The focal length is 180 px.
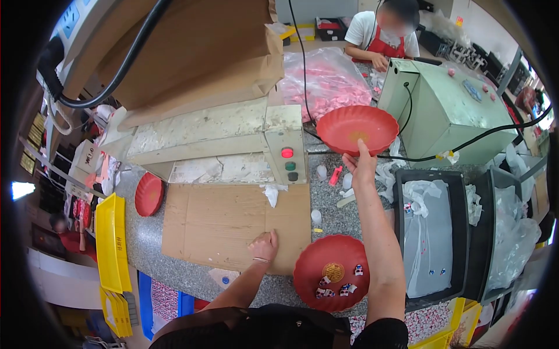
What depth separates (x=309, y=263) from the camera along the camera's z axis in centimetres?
49.4

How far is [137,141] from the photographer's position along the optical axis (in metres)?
0.489

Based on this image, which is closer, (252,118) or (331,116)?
(252,118)

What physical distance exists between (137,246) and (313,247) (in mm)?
920

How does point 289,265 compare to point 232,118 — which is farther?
point 289,265

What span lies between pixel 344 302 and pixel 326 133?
543 millimetres

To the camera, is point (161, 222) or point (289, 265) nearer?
point (289, 265)

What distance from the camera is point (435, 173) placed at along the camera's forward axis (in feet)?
1.478

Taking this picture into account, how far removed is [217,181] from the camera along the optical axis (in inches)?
26.31

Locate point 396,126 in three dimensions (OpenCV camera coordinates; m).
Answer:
(0.314, -0.133, 0.438)

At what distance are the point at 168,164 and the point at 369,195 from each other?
2.692 ft

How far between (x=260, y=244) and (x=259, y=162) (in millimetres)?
302

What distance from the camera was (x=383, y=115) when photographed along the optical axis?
0.500 metres

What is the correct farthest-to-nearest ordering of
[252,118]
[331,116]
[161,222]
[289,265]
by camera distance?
[161,222], [331,116], [289,265], [252,118]

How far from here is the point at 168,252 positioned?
615 millimetres

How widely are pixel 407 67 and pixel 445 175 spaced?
389 millimetres

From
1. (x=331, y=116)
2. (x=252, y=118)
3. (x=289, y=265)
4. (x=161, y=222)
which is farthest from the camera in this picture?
(x=161, y=222)

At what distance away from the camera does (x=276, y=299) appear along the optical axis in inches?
19.17

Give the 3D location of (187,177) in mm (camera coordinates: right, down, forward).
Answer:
(-443, 22, 706)

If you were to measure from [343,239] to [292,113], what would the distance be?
0.392 meters

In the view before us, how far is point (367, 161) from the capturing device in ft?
1.199

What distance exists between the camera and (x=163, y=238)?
2.098ft

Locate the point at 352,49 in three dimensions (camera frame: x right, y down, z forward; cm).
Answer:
(37.5, -71.3, 80.8)
